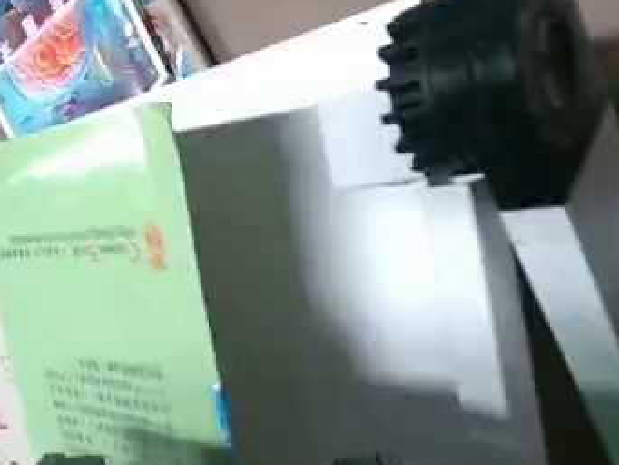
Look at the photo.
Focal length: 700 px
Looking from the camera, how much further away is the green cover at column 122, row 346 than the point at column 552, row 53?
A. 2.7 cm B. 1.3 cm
A
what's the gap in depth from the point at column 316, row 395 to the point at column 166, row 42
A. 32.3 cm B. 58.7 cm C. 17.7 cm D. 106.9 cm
C
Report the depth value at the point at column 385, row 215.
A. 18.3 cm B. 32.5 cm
A
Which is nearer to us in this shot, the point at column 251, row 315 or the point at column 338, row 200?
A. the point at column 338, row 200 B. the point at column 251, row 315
A
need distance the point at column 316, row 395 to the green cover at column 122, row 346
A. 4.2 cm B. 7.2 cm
B
